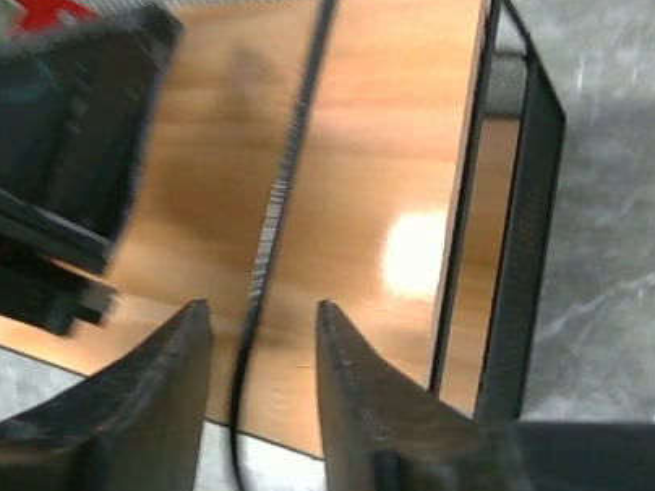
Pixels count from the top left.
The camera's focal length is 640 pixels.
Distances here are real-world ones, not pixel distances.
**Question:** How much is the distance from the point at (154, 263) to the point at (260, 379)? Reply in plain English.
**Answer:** I get 6.3 centimetres.

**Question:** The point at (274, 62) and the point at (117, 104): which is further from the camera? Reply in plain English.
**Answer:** It's the point at (274, 62).

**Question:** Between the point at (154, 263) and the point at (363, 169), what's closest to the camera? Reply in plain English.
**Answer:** Looks like the point at (363, 169).

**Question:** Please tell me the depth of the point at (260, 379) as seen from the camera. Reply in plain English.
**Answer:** 21.3 centimetres or so.

